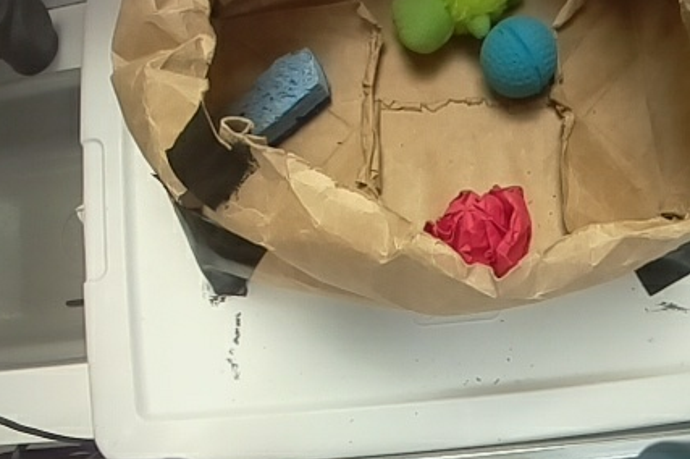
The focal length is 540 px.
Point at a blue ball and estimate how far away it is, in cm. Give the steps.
Pixel: (521, 58)
Endpoints: (518, 15), (518, 99)
Apparent size = 99 − 15 = 84 px
Physical size ≈ 4.2 cm
Depth = focal length × physical size / apparent size = 540 × 4.2 / 84 = 27.0 cm
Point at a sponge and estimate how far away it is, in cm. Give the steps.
Pixel: (281, 92)
Endpoints: (262, 73), (307, 117)
Apparent size = √((307 − 262)² + (117 − 73)²) = 63 px
Physical size ≈ 3.3 cm
Depth = focal length × physical size / apparent size = 540 × 3.3 / 63 = 28.3 cm
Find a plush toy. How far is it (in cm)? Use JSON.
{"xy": [456, 2], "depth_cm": 27.3}
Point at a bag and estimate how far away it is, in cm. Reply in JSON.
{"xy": [319, 233], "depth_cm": 17.5}
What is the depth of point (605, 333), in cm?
29.1
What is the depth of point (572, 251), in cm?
17.5
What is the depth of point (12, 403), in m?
0.314
